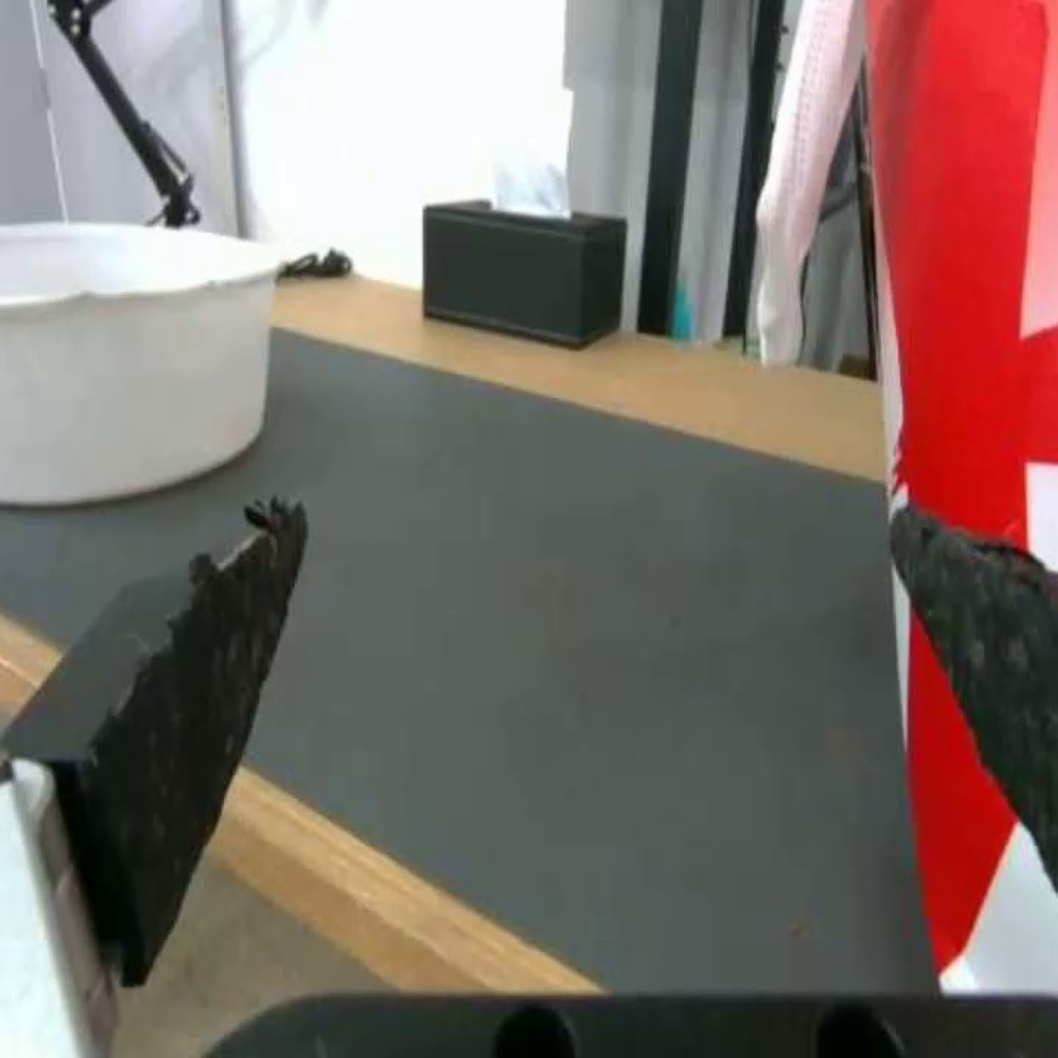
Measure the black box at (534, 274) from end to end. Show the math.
Physical span ≈ 22.1 cm
Endpoints: (425, 260), (621, 286)
Span in the image = sqrt((621 - 425)^2 + (286 - 260)^2) = 198 px
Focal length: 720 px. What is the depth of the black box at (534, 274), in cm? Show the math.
Distance = focal length * physical span / span in the image = 720 * 22.1 / 198 = 80.4 cm
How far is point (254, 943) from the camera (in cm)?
108.3
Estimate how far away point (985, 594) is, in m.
0.10
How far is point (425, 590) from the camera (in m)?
0.38
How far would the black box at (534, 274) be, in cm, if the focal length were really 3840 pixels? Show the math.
Distance = focal length * physical span / span in the image = 3840 * 22.1 / 198 = 428.6 cm
